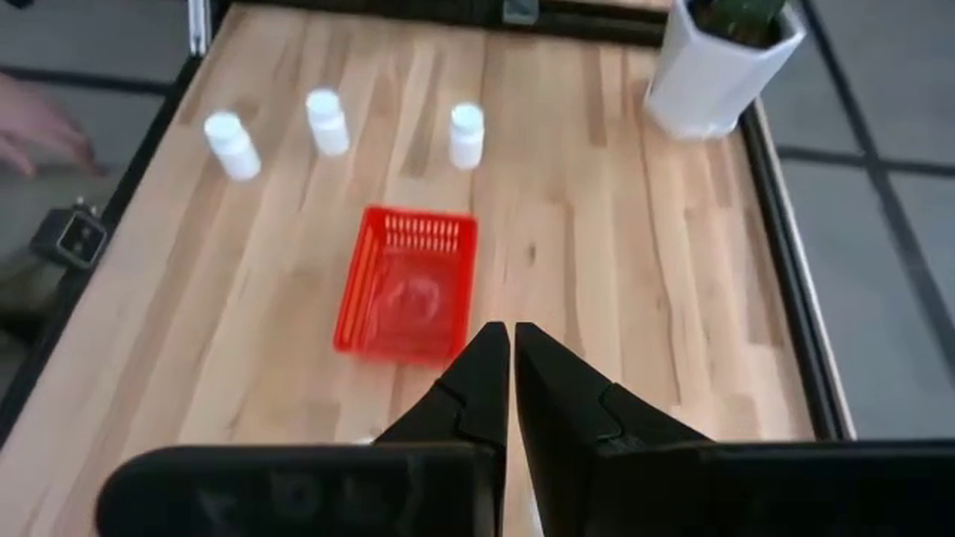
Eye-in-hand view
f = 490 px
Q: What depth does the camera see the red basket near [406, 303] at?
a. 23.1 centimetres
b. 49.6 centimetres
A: b
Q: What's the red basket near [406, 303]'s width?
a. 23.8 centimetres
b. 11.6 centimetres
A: b
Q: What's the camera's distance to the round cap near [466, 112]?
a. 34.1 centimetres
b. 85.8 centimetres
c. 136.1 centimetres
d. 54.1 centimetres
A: d
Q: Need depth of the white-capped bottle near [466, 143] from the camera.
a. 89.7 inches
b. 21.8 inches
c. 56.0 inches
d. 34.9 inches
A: b
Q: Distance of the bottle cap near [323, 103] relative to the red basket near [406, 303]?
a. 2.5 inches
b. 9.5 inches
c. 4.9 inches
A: b
